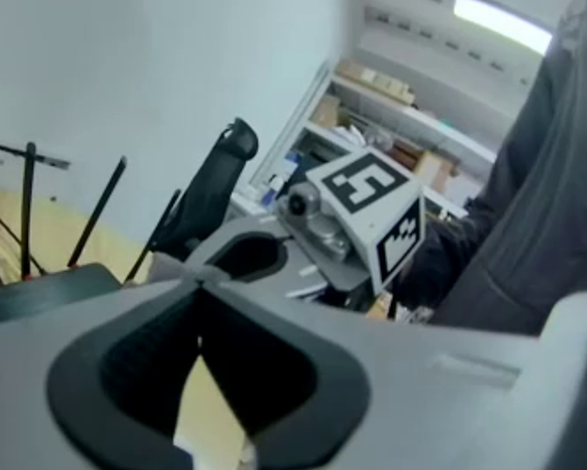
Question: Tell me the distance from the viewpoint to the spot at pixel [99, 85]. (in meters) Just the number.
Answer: 0.361

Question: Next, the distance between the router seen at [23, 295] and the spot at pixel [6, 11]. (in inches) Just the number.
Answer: 16.2

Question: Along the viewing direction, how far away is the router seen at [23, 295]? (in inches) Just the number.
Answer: 7.8

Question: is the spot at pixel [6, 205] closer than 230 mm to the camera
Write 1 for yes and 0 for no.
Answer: 0

